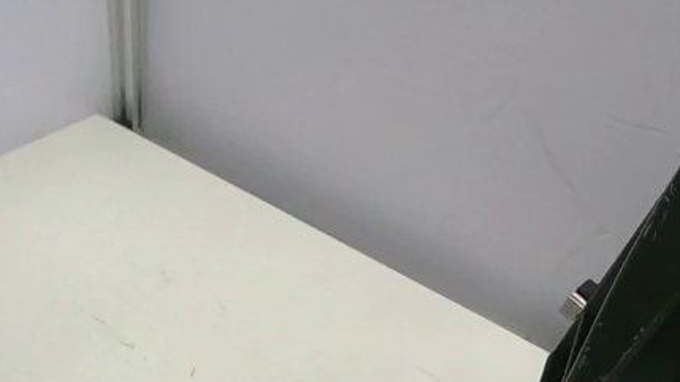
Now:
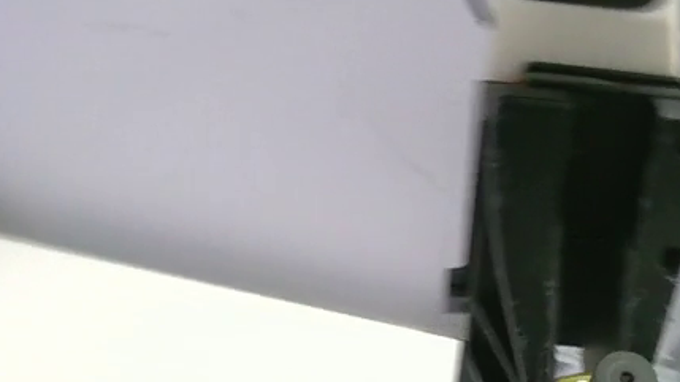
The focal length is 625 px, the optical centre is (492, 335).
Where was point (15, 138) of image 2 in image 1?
[194, 56]
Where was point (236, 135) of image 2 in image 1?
[397, 100]
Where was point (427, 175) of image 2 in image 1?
[570, 183]
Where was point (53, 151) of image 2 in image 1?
[224, 75]
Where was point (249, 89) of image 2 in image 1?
[423, 58]
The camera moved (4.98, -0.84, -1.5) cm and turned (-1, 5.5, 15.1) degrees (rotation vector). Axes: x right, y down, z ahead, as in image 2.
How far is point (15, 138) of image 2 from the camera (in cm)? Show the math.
Same point in image 1: (194, 56)
Lens distortion: too large to triangulate
Depth ≈ 75.8 cm
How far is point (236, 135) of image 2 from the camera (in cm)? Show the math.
Same point in image 1: (397, 100)
Lens distortion: small
Without the rotation = (397, 100) rotated by (1, -5.5, -15.1) degrees = (273, 124)
Disparity in x = 273 − 236 = 37 px
Pixels from centre = 273 − 492 = -219 px
Depth = (focal length × move right − pixels from centre × move ahead) ÷ disparity = (625 × 4.98 − (-219) × (-1.5)) ÷ 37 = (3112.5 − 328.5) ÷ 37 = 2784 ÷ 37 = 75.2 cm
